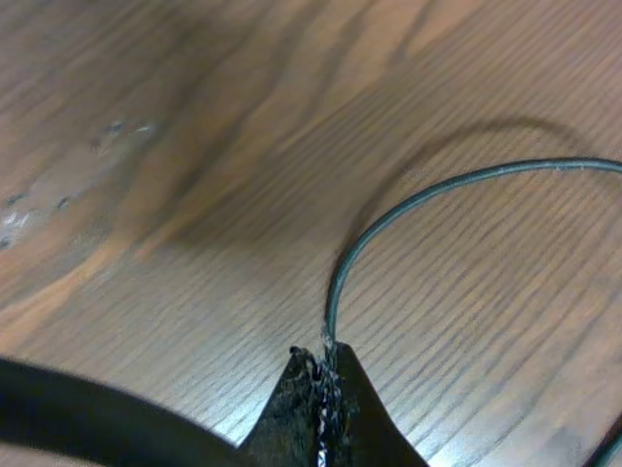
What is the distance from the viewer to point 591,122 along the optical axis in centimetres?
20.2

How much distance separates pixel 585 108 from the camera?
0.661 feet

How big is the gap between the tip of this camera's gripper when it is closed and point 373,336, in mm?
98

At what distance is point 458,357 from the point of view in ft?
0.628

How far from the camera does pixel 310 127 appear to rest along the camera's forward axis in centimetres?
18.8

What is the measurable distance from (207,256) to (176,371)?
5.1cm

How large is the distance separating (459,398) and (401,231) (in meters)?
0.081

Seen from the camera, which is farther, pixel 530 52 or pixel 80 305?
pixel 530 52

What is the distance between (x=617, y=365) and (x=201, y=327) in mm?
196

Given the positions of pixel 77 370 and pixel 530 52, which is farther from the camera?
pixel 530 52

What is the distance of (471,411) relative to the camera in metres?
0.191

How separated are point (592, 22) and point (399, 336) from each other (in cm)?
18.0

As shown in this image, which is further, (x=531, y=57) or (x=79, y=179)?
(x=531, y=57)

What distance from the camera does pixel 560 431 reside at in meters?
0.195

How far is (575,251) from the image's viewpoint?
19.9 centimetres

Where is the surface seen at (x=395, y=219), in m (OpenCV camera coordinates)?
(0.038, -0.006, 0.191)

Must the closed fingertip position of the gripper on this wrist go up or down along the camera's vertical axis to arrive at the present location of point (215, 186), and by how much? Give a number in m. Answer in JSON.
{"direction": "up", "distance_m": 0.055}

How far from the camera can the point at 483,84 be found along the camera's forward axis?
0.197 m

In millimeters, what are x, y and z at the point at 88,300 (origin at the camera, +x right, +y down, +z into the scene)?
(-94, 28, 177)

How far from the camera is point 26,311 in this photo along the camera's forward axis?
17.5cm

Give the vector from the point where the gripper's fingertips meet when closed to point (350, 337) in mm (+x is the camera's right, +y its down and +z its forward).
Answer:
(17, 12, 92)

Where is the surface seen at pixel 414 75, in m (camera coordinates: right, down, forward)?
(0.048, -0.073, 0.194)

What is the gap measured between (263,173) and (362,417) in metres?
0.134

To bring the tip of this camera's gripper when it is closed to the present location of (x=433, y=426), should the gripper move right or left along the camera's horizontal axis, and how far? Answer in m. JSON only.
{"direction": "right", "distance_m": 0.055}

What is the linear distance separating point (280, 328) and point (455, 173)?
0.350 feet
